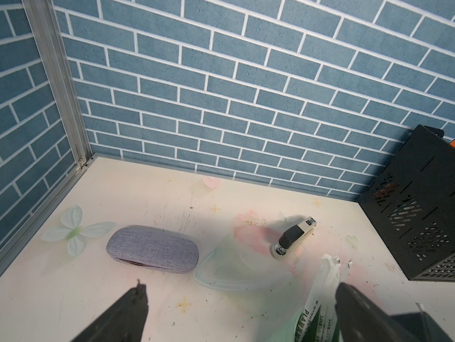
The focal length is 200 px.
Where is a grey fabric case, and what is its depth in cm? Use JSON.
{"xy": [148, 247], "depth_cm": 36.3}
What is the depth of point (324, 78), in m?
0.470
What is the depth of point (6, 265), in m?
0.328
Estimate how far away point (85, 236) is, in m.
0.383
